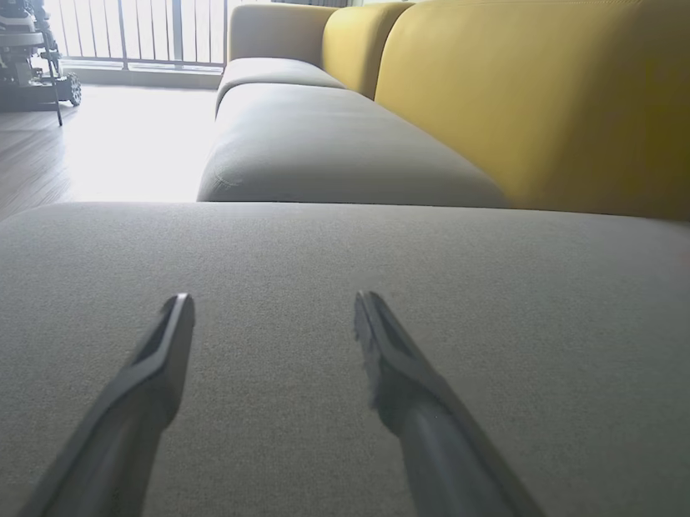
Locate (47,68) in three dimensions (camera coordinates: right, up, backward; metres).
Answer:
(-1.778, 1.152, -2.098)

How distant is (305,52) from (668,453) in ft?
8.088

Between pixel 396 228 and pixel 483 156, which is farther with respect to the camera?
pixel 483 156

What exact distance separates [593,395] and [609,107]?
1.860ft

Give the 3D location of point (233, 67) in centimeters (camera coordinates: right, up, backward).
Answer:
(-56.0, 97.5, -194.5)

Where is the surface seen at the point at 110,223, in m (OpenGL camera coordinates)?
(-0.258, 0.038, -0.410)

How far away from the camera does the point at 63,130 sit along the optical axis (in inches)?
69.64

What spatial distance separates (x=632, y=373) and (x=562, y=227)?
0.247 meters

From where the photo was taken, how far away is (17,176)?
127.5cm

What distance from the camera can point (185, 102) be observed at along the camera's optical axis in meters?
2.472

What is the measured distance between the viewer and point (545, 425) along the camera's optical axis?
0.275m

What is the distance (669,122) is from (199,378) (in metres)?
0.803

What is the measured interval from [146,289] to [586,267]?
41.9 centimetres

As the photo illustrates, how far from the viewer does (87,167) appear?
4.675 feet

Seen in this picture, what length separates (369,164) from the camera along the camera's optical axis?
749mm

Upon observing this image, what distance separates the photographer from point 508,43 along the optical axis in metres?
0.841

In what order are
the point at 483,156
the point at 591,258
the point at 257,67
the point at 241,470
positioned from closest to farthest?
the point at 241,470 < the point at 591,258 < the point at 483,156 < the point at 257,67

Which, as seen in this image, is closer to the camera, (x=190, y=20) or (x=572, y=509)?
(x=572, y=509)

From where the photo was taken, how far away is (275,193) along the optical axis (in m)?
0.688

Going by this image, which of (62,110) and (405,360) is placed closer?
(405,360)

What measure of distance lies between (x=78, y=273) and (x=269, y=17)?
2.378 metres

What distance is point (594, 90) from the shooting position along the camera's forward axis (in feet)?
2.249

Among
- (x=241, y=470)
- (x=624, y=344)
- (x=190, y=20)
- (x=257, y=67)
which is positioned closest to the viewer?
(x=241, y=470)
